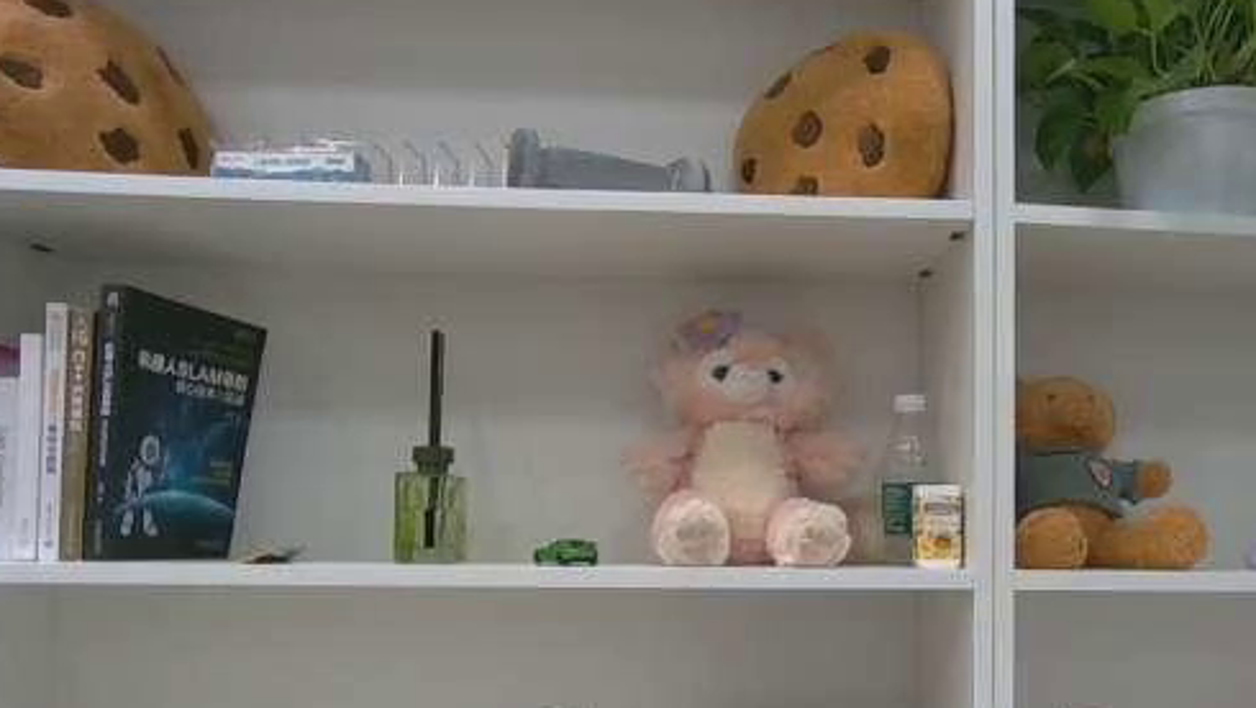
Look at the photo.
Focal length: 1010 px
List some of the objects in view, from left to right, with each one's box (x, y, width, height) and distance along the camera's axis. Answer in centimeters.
1. dark blue book: [85, 285, 182, 274]; 100.0 cm
2. green reed diffuser: [395, 331, 72, 233]; 98.5 cm
3. pink plush toy: [633, 310, 228, 257]; 101.5 cm
4. brown teddy bear: [1015, 377, 192, 192]; 105.2 cm

